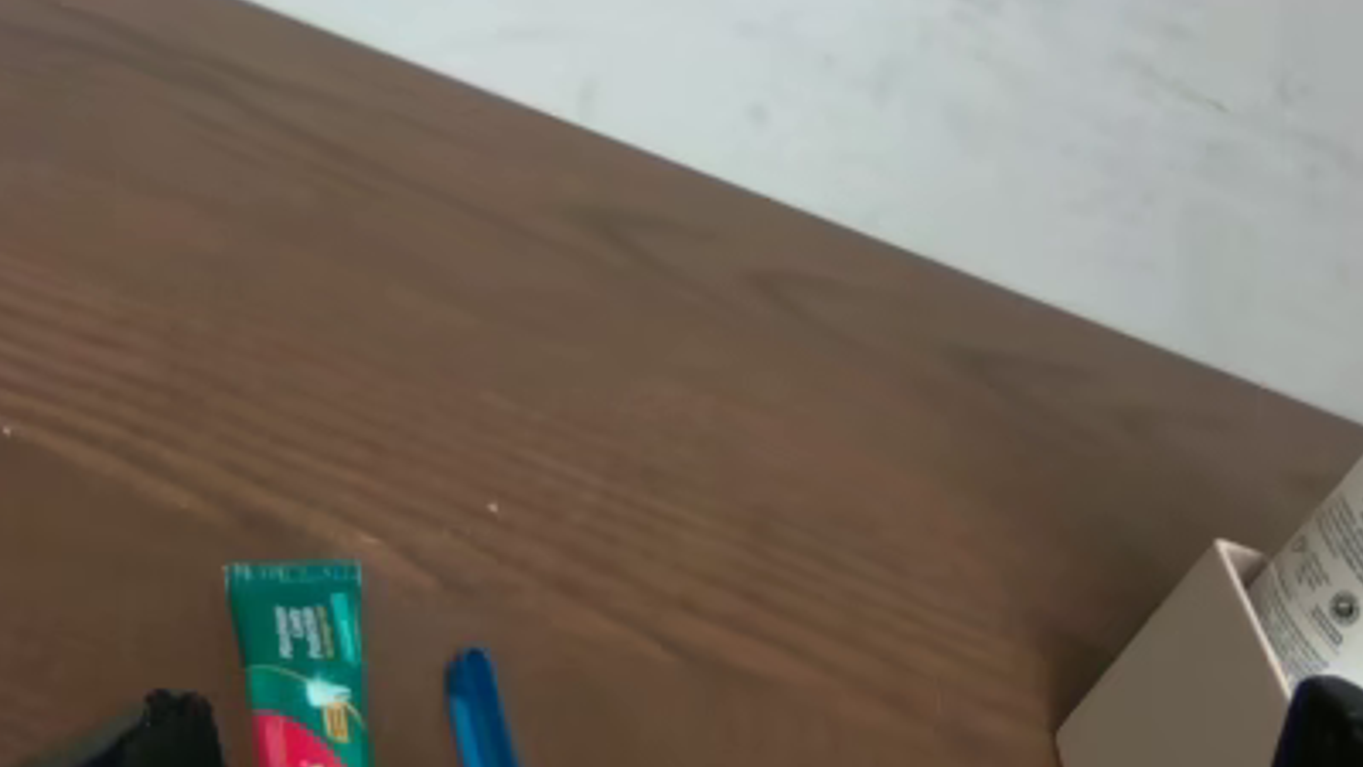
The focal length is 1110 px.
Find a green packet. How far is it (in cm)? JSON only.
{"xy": [294, 601], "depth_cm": 28.3}
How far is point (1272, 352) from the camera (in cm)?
66.1
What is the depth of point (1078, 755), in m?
0.344
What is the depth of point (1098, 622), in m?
0.421
